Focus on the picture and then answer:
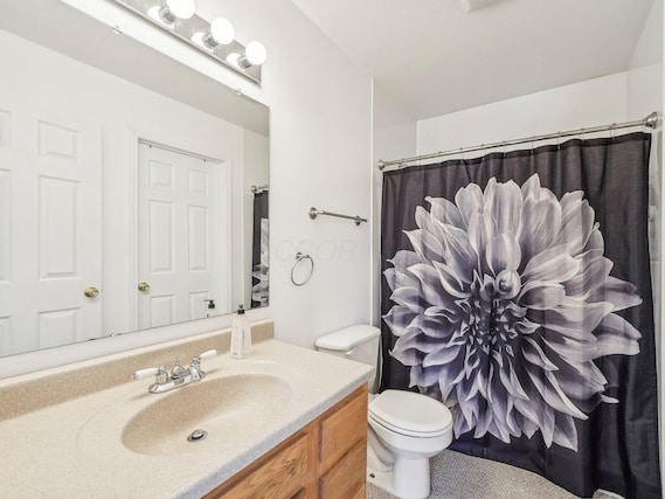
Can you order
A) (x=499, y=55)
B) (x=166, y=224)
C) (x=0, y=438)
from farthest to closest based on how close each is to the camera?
(x=499, y=55) → (x=166, y=224) → (x=0, y=438)

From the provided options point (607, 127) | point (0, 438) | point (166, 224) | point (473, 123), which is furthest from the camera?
point (473, 123)

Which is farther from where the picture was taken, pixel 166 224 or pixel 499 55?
pixel 499 55

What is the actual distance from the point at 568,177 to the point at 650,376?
991 mm

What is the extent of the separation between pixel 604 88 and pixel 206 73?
2.44 m

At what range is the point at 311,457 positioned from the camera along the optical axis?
83 cm

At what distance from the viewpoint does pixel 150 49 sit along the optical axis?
3.44 feet

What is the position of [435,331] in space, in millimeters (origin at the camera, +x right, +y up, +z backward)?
(632, -498, -1826)

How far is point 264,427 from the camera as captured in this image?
2.37 ft

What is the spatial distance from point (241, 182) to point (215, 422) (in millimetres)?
884

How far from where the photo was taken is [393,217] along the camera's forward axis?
6.63 ft

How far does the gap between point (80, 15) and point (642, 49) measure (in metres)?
2.46

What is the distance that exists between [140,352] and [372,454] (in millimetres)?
1273

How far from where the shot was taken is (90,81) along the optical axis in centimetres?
91

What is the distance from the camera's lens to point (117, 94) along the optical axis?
96 cm

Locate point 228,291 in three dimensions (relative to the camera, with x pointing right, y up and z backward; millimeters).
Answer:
(-417, -171, -1263)

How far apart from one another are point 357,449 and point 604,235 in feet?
4.88

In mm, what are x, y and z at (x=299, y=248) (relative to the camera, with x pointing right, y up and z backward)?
(-160, 6, -1556)

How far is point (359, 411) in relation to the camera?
3.35ft

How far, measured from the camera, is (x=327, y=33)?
67.5 inches

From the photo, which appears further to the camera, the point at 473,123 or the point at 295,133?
the point at 473,123

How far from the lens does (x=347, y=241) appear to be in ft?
6.27

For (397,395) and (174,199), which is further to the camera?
(397,395)
